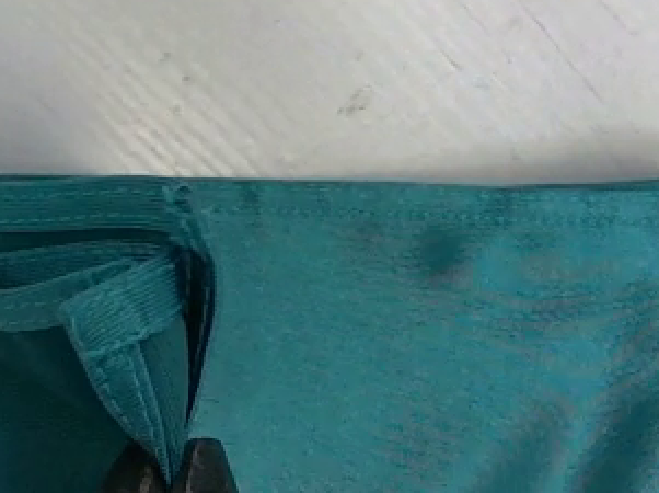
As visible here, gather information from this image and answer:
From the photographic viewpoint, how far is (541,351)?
20.9 centimetres

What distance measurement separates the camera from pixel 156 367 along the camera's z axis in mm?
146

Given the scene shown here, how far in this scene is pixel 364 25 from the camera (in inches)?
7.43

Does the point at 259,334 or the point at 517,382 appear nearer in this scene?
the point at 259,334

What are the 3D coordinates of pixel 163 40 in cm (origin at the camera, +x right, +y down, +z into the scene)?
(-3.4, -4.1, 17.5)

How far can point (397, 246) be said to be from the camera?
7.63 inches

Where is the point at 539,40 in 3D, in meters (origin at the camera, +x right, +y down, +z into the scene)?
(0.045, -0.044, 0.202)

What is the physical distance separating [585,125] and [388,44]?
0.167 feet

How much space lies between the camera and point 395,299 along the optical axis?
0.641 feet

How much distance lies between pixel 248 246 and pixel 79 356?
51mm

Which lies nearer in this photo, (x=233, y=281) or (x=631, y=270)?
(x=233, y=281)

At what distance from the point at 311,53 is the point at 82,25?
0.047 meters

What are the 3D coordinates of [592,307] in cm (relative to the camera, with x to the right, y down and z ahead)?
(6.1, 1.5, 21.0)

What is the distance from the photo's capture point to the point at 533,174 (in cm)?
20.5

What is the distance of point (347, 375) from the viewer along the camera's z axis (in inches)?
7.65

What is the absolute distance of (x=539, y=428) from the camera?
21.1 centimetres

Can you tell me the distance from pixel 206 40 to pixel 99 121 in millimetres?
27

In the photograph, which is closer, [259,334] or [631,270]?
[259,334]

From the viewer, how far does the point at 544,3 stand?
0.202 meters

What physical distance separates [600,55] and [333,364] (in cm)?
9.1
